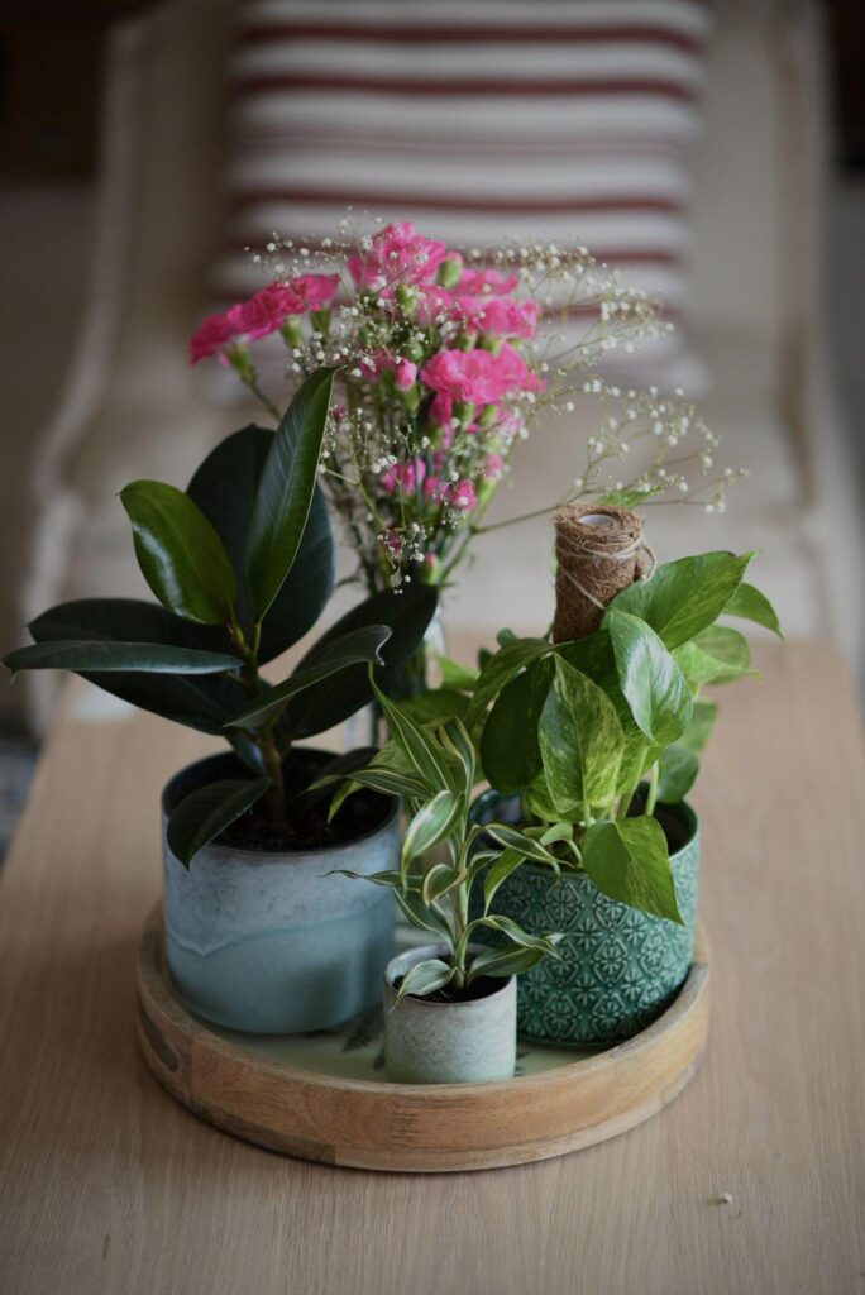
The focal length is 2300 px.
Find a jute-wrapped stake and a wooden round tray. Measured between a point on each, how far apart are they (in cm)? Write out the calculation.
Jute-wrapped stake: pixel (592, 563), depth ≈ 134.7 cm
Wooden round tray: pixel (411, 1118), depth ≈ 133.8 cm
Difference in the image plane ≈ 33.9 cm
Depth difference = 134.7 - 133.8 = 0.9 cm
Straight-line distance = √(difference in the image plane² + depth difference²) = √(33.9² + 0.9²) = 33.9 cm
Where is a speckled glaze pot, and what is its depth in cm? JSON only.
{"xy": [276, 923], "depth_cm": 138.2}
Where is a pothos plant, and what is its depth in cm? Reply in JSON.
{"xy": [612, 720], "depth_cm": 131.6}
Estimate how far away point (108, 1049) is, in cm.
147.1
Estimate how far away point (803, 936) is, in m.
1.60
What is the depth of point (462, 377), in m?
1.37
